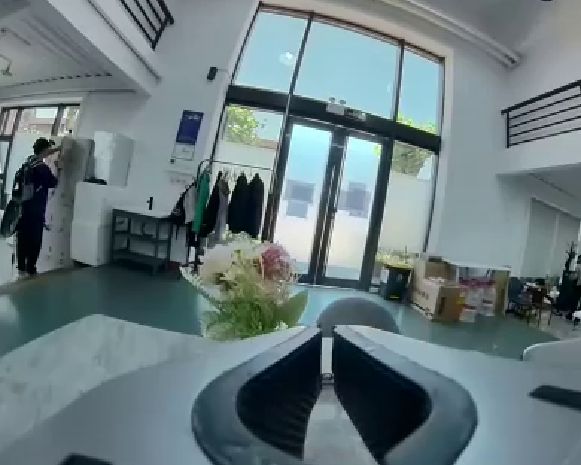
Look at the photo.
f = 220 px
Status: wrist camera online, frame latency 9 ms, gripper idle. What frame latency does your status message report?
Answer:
9 ms
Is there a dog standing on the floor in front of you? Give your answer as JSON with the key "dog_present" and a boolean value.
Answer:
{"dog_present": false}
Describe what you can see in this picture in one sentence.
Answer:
A gripper points over a grey table with a bunch of flowers on it, in a bright high-ceilinged room with tall glass doors, a rack of hanging clothes, cardboard boxes and a person wearing a backpack on the left.
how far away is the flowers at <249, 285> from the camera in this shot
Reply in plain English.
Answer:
Judging by eye, the flowers at <249, 285> are 0.24 m from the camera.
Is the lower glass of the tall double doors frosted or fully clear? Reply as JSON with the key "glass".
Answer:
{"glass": "frosted"}
